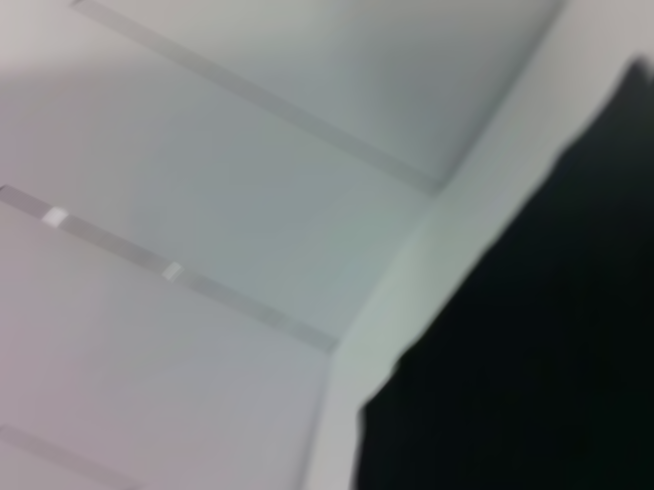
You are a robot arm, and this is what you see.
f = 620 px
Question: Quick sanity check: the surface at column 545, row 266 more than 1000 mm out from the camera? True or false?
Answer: false

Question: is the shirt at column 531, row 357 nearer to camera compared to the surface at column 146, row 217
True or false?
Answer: true

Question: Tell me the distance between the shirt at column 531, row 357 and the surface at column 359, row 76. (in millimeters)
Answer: 529 mm

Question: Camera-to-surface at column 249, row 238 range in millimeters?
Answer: 1071 mm

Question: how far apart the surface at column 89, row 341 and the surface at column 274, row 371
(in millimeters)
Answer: 313 mm

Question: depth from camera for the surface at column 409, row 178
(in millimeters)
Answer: 954 mm

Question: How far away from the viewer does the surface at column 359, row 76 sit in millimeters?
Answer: 874 mm

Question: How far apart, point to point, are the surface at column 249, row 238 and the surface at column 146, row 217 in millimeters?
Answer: 183 mm

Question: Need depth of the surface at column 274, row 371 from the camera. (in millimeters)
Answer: 1109 mm

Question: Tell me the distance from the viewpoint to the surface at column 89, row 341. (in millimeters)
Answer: 996 mm

